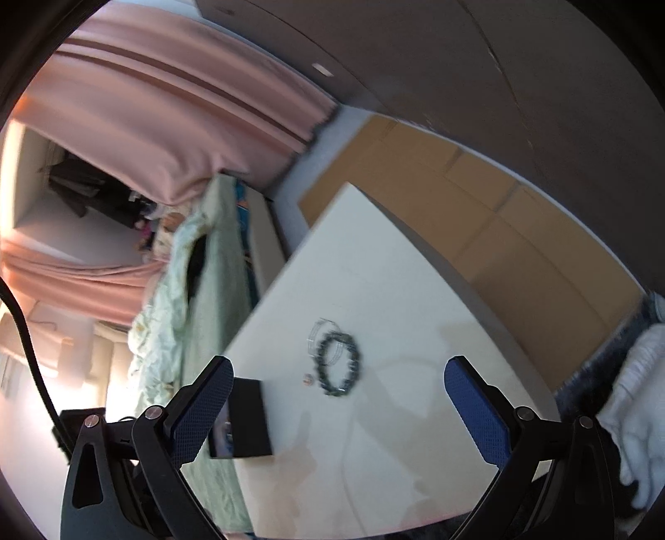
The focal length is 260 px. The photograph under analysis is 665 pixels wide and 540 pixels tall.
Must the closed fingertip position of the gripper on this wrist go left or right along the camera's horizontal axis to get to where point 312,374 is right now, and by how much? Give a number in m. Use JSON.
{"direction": "left", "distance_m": 0.028}

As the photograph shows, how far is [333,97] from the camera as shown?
135.6 cm

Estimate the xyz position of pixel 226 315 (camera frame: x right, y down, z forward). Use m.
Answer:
(-0.289, 0.078, 0.630)

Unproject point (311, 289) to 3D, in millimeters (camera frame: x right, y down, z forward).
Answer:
(-30, 4, 323)

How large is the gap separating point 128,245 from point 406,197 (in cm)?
251.2

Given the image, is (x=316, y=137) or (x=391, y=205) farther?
(x=316, y=137)

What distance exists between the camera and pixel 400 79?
576 millimetres

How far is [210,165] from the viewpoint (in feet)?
4.492

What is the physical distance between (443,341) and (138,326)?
1.796m

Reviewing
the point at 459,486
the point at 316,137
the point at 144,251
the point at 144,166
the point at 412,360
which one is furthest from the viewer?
the point at 144,251

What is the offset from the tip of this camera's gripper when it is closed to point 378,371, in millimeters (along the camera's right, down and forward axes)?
(36, 39, 86)

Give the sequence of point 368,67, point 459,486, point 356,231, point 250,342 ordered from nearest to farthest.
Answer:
point 459,486, point 356,231, point 250,342, point 368,67

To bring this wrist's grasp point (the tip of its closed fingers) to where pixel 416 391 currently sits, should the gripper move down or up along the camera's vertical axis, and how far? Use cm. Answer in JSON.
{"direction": "down", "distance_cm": 4.6}

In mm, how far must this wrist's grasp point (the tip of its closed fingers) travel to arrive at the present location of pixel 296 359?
193

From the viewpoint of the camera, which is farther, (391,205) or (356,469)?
(391,205)

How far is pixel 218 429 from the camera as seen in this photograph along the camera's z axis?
13.40 inches

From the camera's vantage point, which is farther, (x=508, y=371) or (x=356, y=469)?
(x=356, y=469)

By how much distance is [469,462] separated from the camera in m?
0.130

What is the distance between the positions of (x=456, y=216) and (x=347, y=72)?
0.747 m

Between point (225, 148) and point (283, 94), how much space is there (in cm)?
48.3

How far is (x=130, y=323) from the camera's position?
188.2 centimetres

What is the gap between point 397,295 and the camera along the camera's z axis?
0.730 feet

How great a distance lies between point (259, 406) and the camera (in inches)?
12.79

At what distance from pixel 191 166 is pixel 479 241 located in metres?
1.587

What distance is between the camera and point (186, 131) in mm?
1123

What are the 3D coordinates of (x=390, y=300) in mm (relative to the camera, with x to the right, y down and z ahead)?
(49, 13, 227)

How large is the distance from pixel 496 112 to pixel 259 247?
3.160 ft
